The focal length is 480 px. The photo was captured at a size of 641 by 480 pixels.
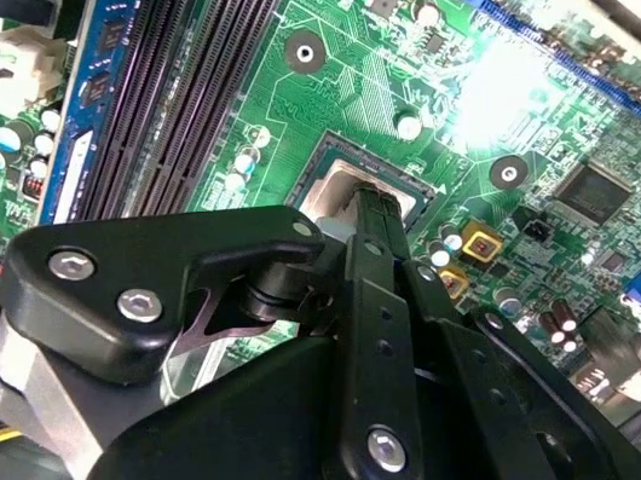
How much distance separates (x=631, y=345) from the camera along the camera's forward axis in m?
0.164

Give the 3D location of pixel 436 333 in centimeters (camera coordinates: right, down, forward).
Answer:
(2.4, 2.0, 9.9)

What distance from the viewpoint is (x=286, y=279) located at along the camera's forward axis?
0.108 metres

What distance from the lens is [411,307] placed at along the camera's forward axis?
0.369 ft

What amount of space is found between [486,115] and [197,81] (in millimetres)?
89

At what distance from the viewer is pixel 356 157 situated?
15.3 cm

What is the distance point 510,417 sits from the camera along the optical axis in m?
0.080

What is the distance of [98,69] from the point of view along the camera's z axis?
0.125m

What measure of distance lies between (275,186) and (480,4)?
82 millimetres

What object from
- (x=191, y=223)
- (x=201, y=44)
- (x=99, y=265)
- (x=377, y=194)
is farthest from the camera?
(x=377, y=194)

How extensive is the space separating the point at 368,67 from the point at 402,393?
0.334 feet

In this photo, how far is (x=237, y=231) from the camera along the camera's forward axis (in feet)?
0.330

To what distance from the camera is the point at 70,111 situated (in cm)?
12.1

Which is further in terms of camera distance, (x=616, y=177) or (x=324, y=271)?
(x=616, y=177)

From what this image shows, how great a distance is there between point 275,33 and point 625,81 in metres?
0.091

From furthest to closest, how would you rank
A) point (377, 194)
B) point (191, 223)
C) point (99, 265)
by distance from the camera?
point (377, 194) → point (191, 223) → point (99, 265)

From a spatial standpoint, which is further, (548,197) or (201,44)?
(548,197)

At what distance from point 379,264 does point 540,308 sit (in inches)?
4.06

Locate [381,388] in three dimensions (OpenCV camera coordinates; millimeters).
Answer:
(9, 23, 73)

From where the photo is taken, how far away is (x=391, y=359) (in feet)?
0.261

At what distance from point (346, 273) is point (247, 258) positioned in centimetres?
2.2

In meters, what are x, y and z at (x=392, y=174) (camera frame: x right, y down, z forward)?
(0.023, -0.021, 0.156)

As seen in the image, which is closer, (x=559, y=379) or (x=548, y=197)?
(x=559, y=379)
